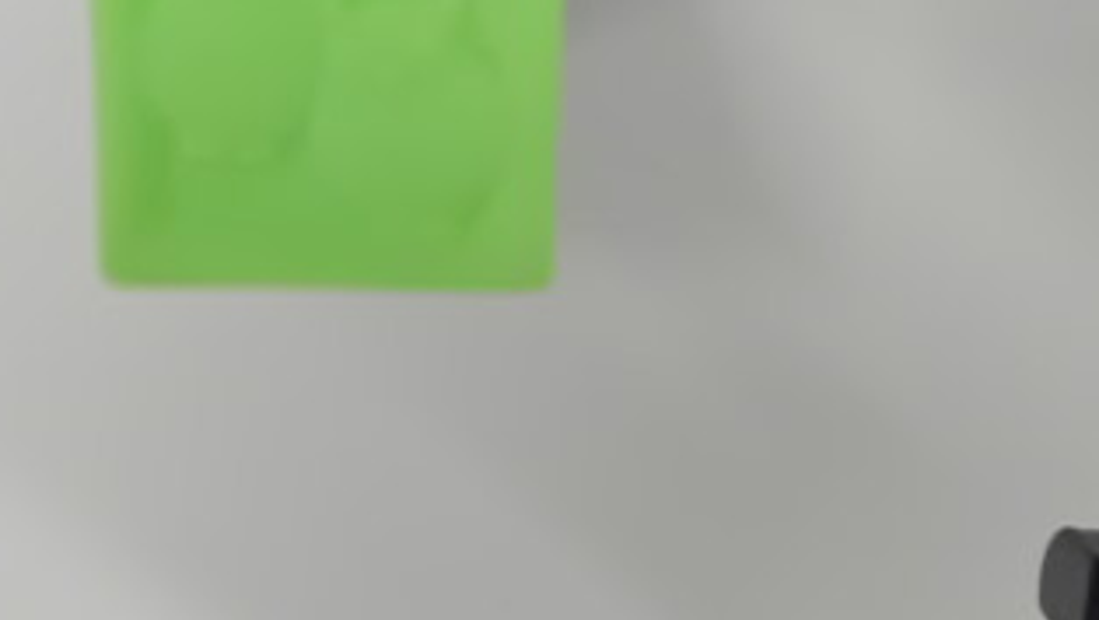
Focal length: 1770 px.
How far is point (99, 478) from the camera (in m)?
0.33
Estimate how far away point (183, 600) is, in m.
0.34
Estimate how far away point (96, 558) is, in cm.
33.6
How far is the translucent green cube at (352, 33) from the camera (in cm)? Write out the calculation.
Real span ≈ 5.3 cm
Opposite edges: (96, 33), (561, 33)
Apparent span = 561 − 96 = 465 px
Depth = focal length × real span / apparent span = 1770 × 5.3 / 465 = 20.2 cm
